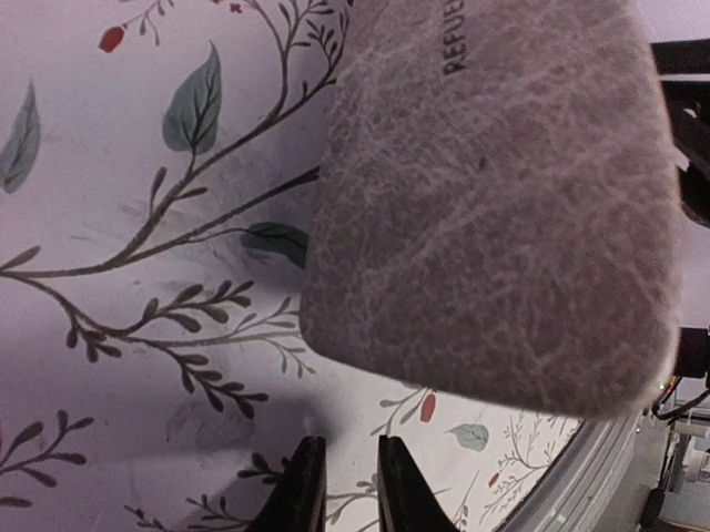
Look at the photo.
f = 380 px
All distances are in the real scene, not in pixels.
Question: Say how far the point at [463, 36] is from the point at [221, 165].
Answer: approx. 2.5 inches

Question: Say how far the point at [254, 285] is from the point at [460, 351].
Answer: approx. 2.4 inches

Question: Say how far the point at [563, 442] is from the point at [275, 369].
Answer: approx. 7.9 inches

Question: Assess if the point at [221, 165] is at a larger distance from the camera than the point at [463, 36]. Yes or no?
Answer: yes

Question: Give me the range from the camera to the point at [460, 351].
Answer: approx. 1.8 inches

Question: So how far away from us is the point at [254, 285] in this picture?
Answer: approx. 3.6 inches

Question: The point at [563, 442] closer than the point at [284, 23]? Yes or no?
Answer: no

Question: Depth to the point at [275, 369], please.
Answer: approx. 3.7 inches

